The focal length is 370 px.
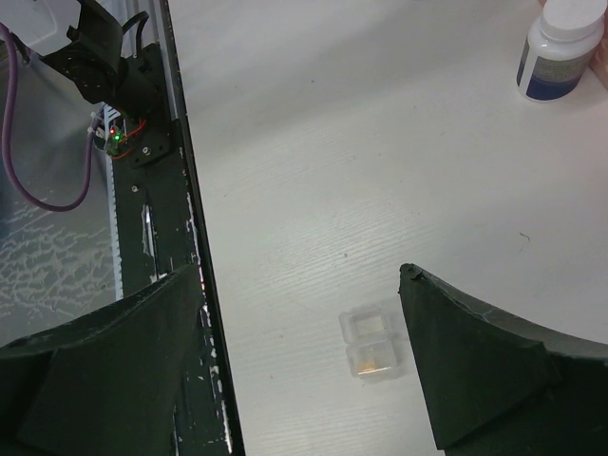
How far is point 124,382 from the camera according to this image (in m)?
0.09

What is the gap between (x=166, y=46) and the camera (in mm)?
547

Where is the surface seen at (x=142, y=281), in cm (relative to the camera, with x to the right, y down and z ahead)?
(-19.6, 6.3, 44.7)

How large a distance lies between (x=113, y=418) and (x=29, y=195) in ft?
2.01

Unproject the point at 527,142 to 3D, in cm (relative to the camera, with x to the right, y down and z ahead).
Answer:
(20.4, -8.0, 33.5)

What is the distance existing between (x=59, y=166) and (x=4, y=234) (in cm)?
13.6

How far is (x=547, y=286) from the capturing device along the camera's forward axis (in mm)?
302

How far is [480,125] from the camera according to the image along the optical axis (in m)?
0.35

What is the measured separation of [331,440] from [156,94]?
469 mm

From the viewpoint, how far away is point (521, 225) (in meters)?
0.32

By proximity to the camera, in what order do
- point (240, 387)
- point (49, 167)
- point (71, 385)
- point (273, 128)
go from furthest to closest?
point (49, 167)
point (273, 128)
point (240, 387)
point (71, 385)

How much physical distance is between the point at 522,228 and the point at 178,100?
448 millimetres

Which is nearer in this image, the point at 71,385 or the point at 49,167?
the point at 71,385

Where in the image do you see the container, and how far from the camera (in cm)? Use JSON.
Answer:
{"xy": [373, 346], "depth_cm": 33.8}

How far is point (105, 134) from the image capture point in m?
0.55

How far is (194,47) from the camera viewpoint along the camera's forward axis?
0.53m

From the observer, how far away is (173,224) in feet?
1.49

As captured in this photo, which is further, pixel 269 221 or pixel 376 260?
pixel 269 221
